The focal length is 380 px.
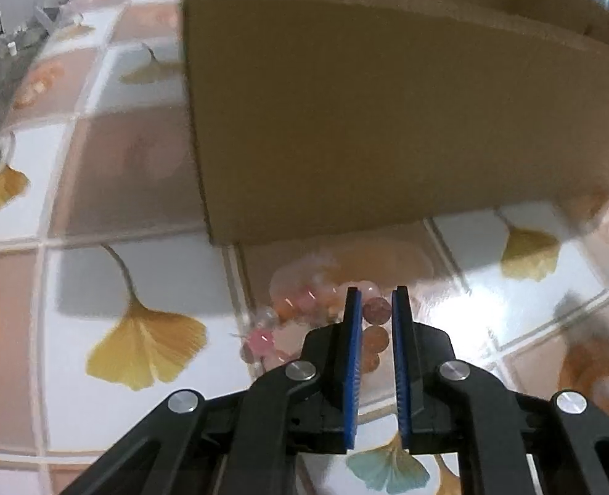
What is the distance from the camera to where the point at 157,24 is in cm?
28.7

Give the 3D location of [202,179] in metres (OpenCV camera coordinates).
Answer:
(-0.037, -0.024, 0.132)

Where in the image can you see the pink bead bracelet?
(375, 312)

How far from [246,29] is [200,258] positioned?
0.343ft

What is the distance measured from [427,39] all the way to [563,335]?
15.5cm

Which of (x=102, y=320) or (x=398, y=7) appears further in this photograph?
(x=102, y=320)

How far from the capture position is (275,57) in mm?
94

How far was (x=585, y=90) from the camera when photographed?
119 millimetres

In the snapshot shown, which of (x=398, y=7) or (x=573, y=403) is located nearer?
(x=573, y=403)

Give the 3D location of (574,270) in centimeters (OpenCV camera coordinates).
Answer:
(15.3, 1.7, 17.7)

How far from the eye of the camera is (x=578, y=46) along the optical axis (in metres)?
0.10

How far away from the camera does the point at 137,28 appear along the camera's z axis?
0.920 feet

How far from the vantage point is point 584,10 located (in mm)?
204

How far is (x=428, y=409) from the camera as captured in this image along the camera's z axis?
71 millimetres

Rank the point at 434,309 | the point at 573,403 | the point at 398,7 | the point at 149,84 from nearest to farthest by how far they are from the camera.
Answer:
the point at 573,403 → the point at 398,7 → the point at 434,309 → the point at 149,84

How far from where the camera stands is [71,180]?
17.9 centimetres

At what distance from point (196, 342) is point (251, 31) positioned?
0.372ft

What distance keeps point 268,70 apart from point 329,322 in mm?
97
